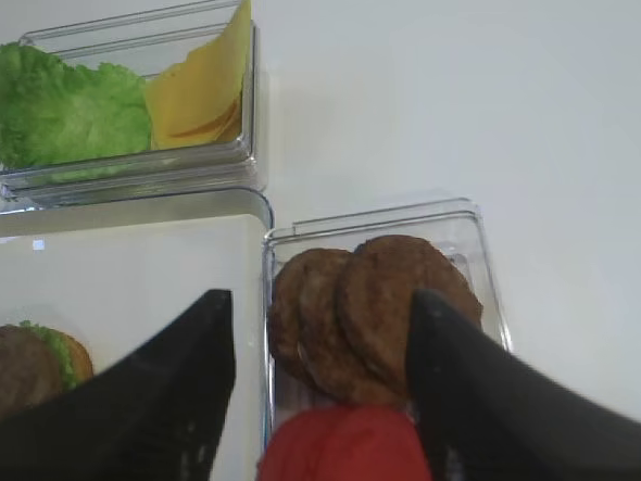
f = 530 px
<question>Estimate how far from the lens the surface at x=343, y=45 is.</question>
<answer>approx. 45.2cm</answer>
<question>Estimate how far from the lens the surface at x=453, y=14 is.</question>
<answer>approx. 44.2cm</answer>
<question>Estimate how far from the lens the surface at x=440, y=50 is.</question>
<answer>approx. 42.9cm</answer>
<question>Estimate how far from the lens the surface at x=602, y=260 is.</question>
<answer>approx. 33.7cm</answer>
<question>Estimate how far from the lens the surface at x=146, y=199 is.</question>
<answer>approx. 39.3cm</answer>
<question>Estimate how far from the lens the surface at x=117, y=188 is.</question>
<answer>approx. 39.4cm</answer>
